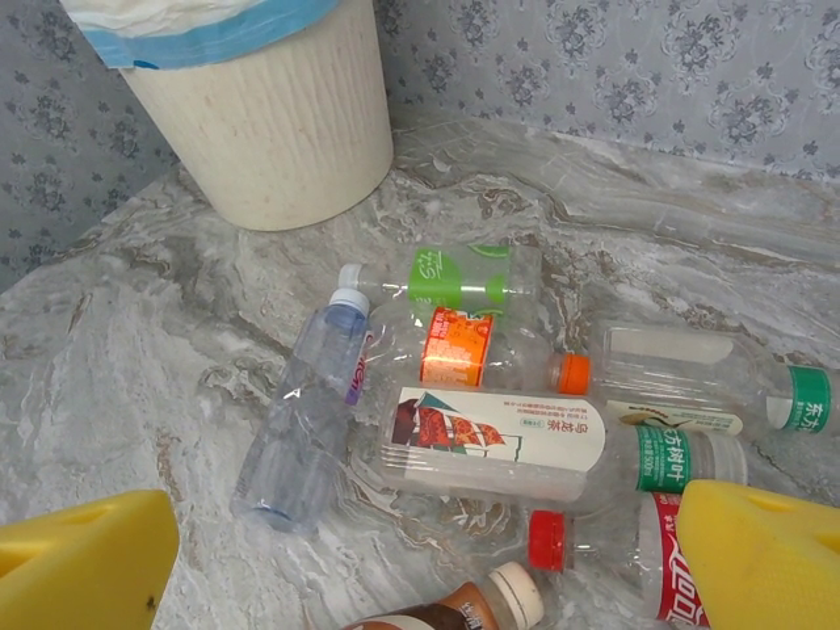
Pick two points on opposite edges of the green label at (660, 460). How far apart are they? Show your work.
Actual size ≈ 2.7 cm
Edges: (639, 460), (689, 460)
Size in the image = 689 - 639 = 50 px
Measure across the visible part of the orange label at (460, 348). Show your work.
Actual size ≈ 4.1 cm
Edges: (426, 343), (485, 353)
Size in the image = √((485 - 426)² + (353 - 343)²) = 60 px
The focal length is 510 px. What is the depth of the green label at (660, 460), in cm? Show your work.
Distance = focal length × actual size / size in the image = 510 × 2.7 / 50 = 27.5 cm
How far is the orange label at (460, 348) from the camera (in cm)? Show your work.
Distance = focal length × actual size / size in the image = 510 × 4.1 / 60 = 34.9 cm
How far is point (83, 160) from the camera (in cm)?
62.7
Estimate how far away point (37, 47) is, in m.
0.55
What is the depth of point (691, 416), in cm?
30.0
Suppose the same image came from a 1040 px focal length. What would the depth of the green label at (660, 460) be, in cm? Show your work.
Distance = focal length × actual size / size in the image = 1040 × 2.7 / 50 = 56.2 cm
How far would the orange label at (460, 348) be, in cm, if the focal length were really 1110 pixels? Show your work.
Distance = focal length × actual size / size in the image = 1110 × 4.1 / 60 = 75.8 cm
